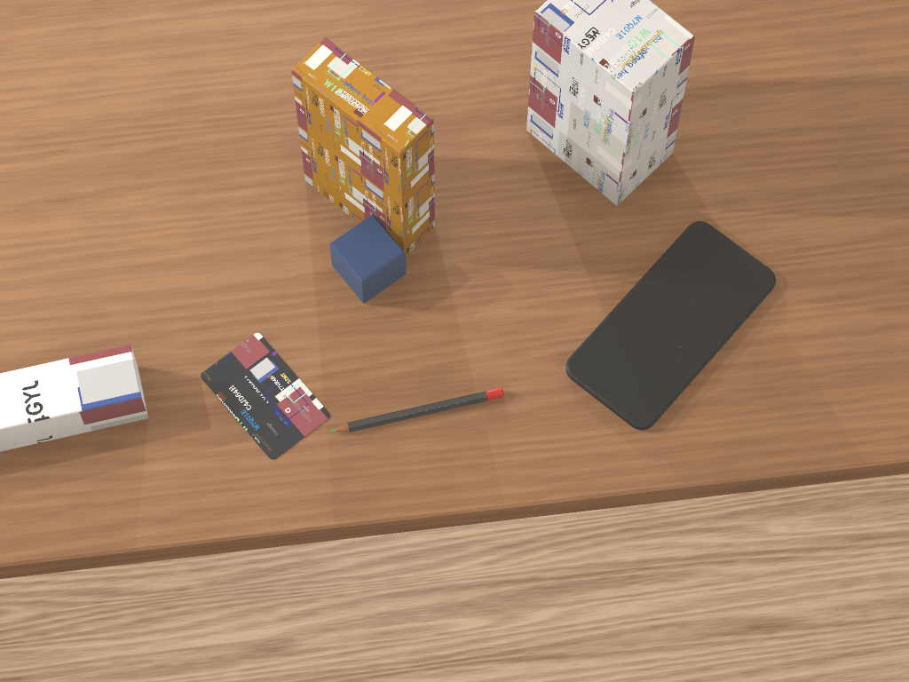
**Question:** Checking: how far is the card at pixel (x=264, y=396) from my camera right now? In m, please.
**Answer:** About 1.61 m

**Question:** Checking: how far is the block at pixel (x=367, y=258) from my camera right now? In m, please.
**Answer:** About 1.61 m

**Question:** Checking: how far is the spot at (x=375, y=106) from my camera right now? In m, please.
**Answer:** About 1.52 m

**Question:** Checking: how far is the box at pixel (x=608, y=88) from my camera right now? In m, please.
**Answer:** About 1.54 m

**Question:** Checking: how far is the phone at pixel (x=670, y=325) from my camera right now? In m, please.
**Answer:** About 1.63 m

